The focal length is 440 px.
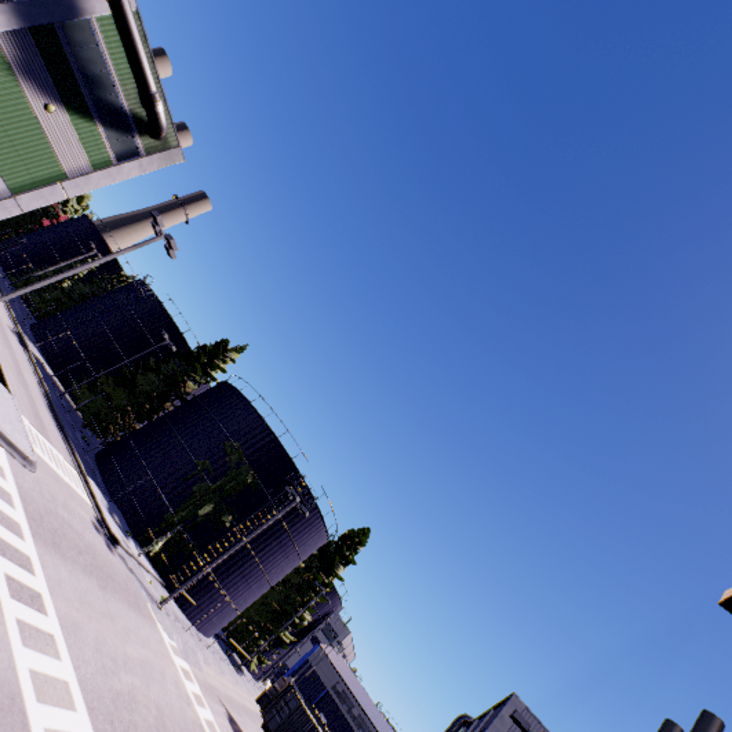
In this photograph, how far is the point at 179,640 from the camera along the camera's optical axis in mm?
25747

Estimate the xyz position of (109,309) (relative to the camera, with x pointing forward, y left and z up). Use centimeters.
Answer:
(4587, 2746, 601)

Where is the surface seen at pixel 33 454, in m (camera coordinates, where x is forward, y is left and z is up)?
(19.21, 14.90, -3.94)

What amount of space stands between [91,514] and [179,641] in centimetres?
907

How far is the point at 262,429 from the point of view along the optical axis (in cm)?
3591

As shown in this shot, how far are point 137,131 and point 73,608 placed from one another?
25.6 metres

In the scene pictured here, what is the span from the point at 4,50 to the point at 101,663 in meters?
27.3

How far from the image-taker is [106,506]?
1087 inches

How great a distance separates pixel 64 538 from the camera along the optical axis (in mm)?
17579

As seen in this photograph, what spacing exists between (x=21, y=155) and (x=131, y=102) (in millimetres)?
6699

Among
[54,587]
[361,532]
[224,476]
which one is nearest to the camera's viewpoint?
[54,587]

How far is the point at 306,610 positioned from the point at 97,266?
49.1 m

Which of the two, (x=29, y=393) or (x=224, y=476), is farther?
(x=224, y=476)

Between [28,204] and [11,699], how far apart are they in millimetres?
25332

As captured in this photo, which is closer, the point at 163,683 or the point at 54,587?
the point at 54,587

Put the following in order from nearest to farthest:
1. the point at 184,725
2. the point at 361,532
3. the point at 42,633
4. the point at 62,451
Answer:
the point at 42,633
the point at 184,725
the point at 62,451
the point at 361,532

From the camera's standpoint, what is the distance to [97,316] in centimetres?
4523

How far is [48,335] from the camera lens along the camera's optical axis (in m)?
43.2

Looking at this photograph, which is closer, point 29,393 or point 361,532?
point 29,393

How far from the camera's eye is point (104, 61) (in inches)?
923

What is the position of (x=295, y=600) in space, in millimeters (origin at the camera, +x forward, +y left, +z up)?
(44413, 7248, -23535)

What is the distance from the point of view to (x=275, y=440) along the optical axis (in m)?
35.7

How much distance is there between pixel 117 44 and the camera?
2336 cm
